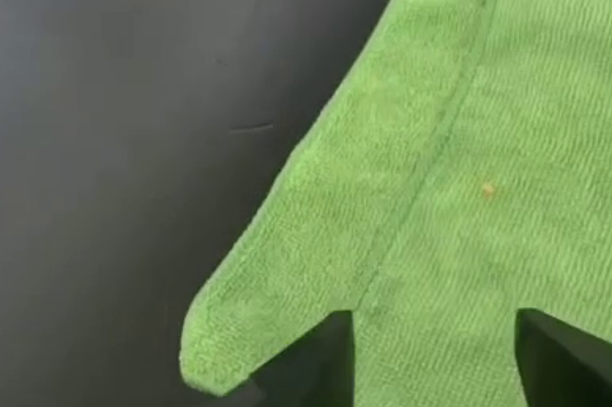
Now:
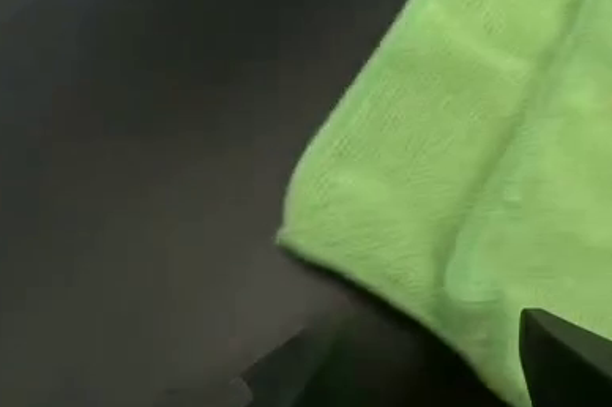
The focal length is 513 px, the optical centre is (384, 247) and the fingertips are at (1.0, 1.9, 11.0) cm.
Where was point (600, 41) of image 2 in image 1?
[466, 136]
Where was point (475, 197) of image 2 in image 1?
[343, 309]
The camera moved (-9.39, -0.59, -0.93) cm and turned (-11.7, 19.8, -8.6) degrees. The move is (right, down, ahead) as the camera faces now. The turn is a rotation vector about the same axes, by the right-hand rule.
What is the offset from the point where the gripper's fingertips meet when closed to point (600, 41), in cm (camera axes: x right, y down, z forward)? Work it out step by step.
Match in image 1: (466, 136)
Lens distortion: small
With the camera's turn undone = (466, 136) rotated by (11.7, -19.8, 8.6) degrees = (312, 20)
Disparity in x = 312 - 600 = -288 px
Pixels from centre = 312 - 384 = -72 px
Depth = (focal length * move right - pixels from centre * move ahead) / disparity = (513 * (-9.39) - (-72) * (-0.93)) / (-288) = (-4817.07 - 66.96) / (-288) = -4884.03 / (-288) = 17.0 cm
Right of the camera = (x - centre x) * depth / focal length = (600 - 384) * 17.0 / 513 = 7.2 cm
Down from the camera = (y - centre y) * depth / focal length = (41 - 247) * 17.0 / 513 = -6.8 cm
Offset = (right, down, depth) - fingertips = (7.2, -6.8, 17.0) - (1.0, 1.9, 11.0) = (6.2, -8.7, 6.0) cm
Would the fingertips close on that exact spot? no
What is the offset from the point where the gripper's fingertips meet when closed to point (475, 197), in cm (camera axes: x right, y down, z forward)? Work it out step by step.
Match in image 1: (343, 309)
Lens distortion: small
With the camera's turn undone = (343, 309) rotated by (11.7, -19.8, 8.6) degrees = (150, 182)
Disparity in x = 150 - 475 = -325 px
Pixels from centre = 150 - 384 = -234 px
Depth = (focal length * move right - pixels from centre * move ahead) / disparity = (513 * (-9.39) - (-234) * (-0.93)) / (-325) = (-4817.07 - 217.62) / (-325) = -5034.69 / (-325) = 15.5 cm
Right of the camera = (x - centre x) * depth / focal length = (475 - 384) * 15.5 / 513 = 2.7 cm
Down from the camera = (y - centre y) * depth / focal length = (197 - 247) * 15.5 / 513 = -1.5 cm
Offset = (right, down, depth) - fingertips = (2.7, -1.5, 15.5) - (1.0, 1.9, 11.0) = (1.7, -3.4, 4.5) cm
Would the fingertips close on that exact spot? no
